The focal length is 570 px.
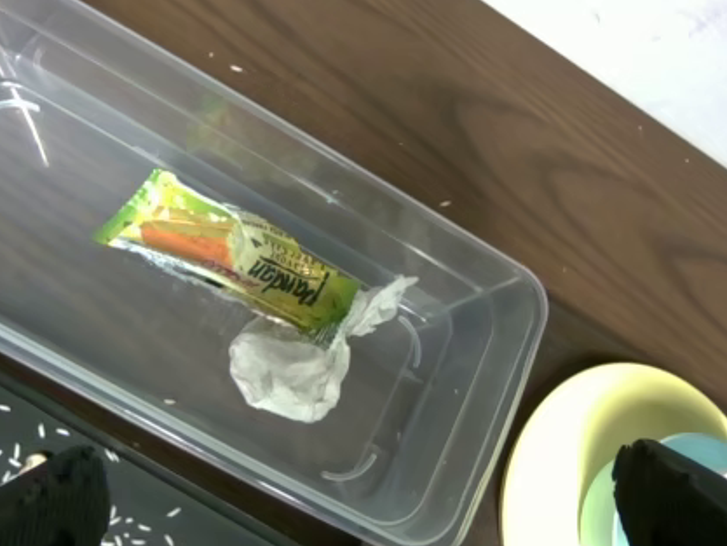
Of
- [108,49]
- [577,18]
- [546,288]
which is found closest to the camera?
[108,49]

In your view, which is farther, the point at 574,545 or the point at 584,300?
the point at 584,300

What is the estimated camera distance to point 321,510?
21.1 cm

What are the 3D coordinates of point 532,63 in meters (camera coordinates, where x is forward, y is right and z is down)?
(0.435, 0.130, -0.161)

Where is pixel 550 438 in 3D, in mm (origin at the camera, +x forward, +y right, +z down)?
(337, 111, 99)

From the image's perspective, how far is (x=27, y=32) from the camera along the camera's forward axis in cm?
27.0

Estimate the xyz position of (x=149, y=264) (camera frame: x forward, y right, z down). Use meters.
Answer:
(0.313, -0.119, -0.005)

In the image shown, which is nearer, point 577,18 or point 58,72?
point 58,72

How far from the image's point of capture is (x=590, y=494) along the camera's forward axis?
334mm

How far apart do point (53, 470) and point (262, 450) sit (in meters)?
0.23

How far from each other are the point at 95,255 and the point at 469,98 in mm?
272

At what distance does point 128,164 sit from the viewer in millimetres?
325

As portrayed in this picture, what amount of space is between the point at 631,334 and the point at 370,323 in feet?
0.65

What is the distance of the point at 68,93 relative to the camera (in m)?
0.32

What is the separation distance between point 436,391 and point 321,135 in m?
0.18

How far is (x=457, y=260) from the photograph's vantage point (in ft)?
0.89

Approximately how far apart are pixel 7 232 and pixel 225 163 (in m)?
0.12

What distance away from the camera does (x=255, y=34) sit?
1.235 ft

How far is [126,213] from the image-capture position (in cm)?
30.7

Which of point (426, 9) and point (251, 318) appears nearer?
point (251, 318)

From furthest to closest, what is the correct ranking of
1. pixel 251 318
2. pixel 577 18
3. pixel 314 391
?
pixel 577 18
pixel 251 318
pixel 314 391

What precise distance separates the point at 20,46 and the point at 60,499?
29.0 cm

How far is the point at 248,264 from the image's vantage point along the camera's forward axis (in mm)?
293
